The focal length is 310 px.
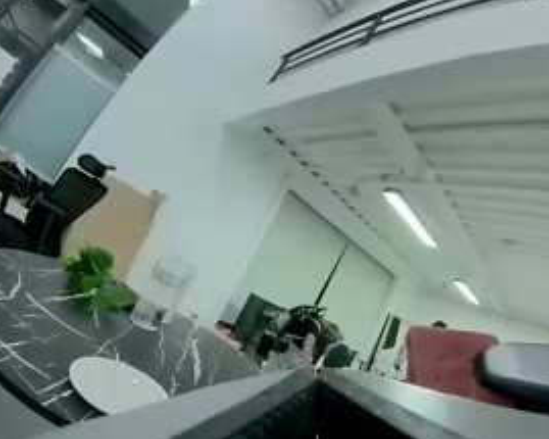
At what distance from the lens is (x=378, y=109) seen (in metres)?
2.215

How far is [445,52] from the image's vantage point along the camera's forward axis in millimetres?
1442

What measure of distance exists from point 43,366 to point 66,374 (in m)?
0.033

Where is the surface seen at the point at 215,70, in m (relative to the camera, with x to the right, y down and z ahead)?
(-0.735, -1.779, 3.496)

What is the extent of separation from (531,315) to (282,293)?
4505mm

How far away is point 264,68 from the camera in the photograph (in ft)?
12.525

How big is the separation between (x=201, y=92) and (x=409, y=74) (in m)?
2.532

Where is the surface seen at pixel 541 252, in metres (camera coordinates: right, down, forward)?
(3.112, 0.390, 2.820)

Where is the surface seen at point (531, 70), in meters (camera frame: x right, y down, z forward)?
(1.258, -0.759, 1.134)

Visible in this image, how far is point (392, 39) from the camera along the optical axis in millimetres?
1901

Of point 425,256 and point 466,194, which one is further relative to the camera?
point 425,256

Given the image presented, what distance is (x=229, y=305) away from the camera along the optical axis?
4.074 m

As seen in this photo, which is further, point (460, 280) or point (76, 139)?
point (460, 280)

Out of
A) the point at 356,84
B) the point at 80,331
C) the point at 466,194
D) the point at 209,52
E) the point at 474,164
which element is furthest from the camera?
the point at 209,52

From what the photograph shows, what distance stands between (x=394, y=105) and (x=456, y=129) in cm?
54.0

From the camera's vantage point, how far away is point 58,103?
9.604 feet

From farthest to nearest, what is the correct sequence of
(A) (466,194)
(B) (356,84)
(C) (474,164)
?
(A) (466,194) > (C) (474,164) > (B) (356,84)

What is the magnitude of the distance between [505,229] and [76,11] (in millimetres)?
5406

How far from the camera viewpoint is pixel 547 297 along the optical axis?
3.596 meters

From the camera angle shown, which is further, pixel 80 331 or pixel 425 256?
pixel 425 256

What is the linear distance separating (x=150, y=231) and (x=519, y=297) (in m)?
5.692

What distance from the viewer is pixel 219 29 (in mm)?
3453

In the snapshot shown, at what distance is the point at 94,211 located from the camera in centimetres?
298.5
